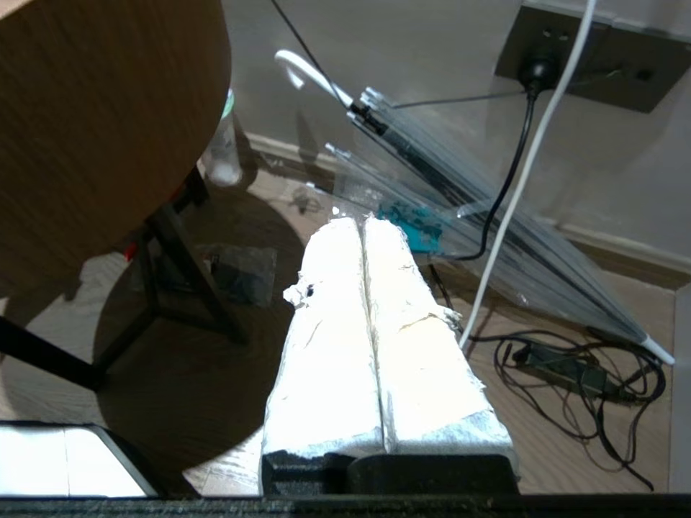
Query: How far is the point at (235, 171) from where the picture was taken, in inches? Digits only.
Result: 33.6
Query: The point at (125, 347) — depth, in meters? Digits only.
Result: 0.702
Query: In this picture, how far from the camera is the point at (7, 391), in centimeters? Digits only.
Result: 67.3
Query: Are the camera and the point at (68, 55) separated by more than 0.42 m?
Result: no
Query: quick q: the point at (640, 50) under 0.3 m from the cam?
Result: no
